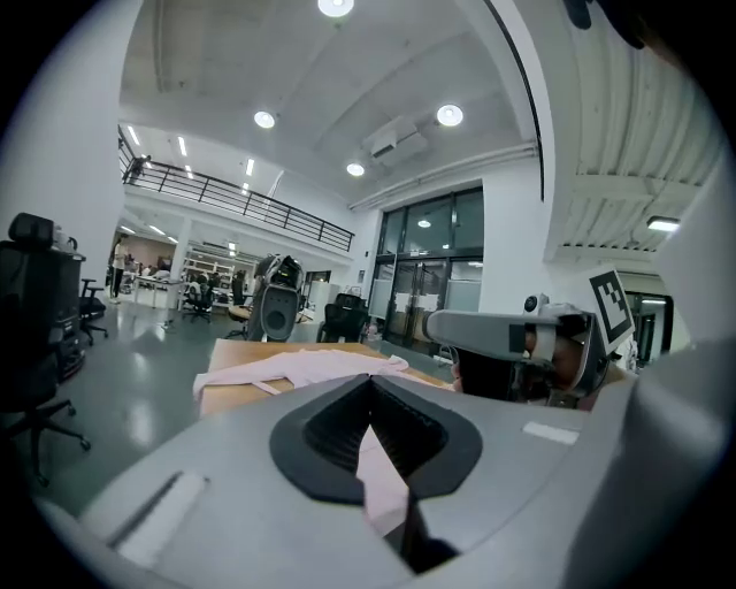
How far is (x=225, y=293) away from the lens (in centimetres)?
425.8

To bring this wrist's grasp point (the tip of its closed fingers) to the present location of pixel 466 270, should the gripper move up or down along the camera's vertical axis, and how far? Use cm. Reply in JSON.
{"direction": "up", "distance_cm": 55.3}

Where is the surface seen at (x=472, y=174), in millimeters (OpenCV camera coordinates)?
(2645, -2920, 3436)

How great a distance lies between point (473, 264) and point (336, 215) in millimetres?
4983

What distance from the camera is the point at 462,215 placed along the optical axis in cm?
404.9

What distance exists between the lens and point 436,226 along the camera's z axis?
461.6cm

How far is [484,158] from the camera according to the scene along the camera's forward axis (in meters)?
2.932

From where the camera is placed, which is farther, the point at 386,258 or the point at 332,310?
the point at 386,258

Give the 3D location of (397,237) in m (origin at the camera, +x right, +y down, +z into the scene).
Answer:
(1.061, -1.810, 5.624)

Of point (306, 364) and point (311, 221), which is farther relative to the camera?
point (311, 221)

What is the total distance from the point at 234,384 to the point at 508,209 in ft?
15.148

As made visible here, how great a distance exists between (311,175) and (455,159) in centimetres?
451.3

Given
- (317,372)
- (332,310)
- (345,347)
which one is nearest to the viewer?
(317,372)

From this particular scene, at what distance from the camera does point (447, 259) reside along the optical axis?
162.72 inches

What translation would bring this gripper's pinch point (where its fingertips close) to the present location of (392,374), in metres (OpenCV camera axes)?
(0.124, 0.350, 0.681)

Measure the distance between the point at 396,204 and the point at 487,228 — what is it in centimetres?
313.7

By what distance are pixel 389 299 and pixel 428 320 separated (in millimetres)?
5216

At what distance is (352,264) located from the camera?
21.334 feet

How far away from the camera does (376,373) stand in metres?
0.793

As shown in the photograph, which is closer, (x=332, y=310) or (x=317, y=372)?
(x=317, y=372)

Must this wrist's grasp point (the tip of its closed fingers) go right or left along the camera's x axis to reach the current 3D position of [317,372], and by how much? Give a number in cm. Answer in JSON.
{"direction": "left", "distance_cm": 21.3}

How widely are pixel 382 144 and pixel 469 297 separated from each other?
418.3 centimetres

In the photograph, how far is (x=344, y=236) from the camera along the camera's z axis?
6.494 metres

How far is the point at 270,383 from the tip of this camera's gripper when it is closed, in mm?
620

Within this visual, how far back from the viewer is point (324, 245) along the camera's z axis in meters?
5.806

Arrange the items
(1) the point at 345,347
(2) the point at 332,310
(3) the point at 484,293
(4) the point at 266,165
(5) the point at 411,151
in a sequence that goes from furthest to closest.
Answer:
1. (4) the point at 266,165
2. (5) the point at 411,151
3. (3) the point at 484,293
4. (2) the point at 332,310
5. (1) the point at 345,347

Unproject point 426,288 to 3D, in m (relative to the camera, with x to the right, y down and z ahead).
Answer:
(1.620, -0.090, 4.511)
